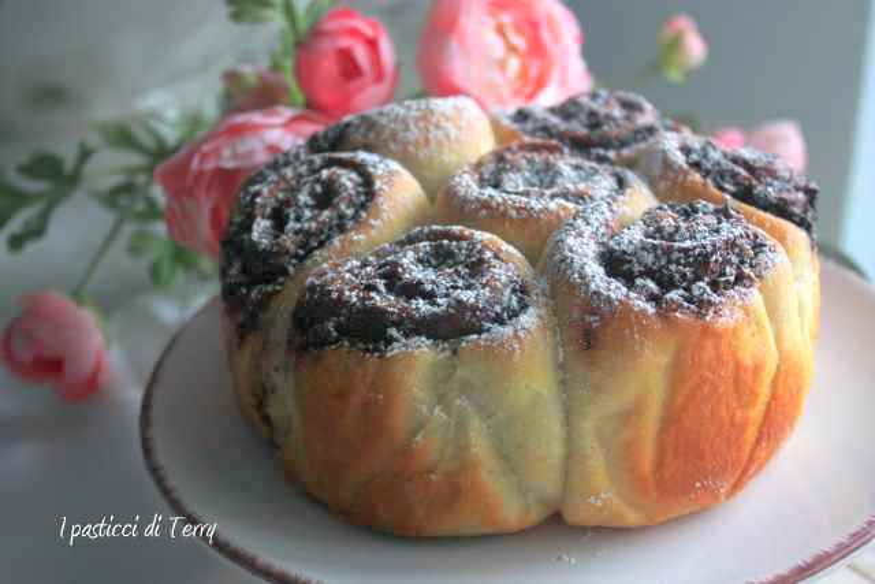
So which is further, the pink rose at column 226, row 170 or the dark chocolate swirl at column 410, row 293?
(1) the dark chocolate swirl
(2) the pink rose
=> 2
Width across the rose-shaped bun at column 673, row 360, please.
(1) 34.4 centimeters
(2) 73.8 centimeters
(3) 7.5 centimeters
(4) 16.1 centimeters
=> 3
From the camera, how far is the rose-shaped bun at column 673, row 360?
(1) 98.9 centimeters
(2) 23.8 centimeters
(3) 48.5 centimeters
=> 3
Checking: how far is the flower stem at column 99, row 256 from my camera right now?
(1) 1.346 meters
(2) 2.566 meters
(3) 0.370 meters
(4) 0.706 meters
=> 4
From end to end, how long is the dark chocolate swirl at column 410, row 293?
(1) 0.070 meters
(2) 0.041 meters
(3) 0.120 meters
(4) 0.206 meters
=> 1
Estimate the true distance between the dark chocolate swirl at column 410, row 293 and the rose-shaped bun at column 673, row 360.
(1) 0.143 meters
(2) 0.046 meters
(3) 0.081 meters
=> 3
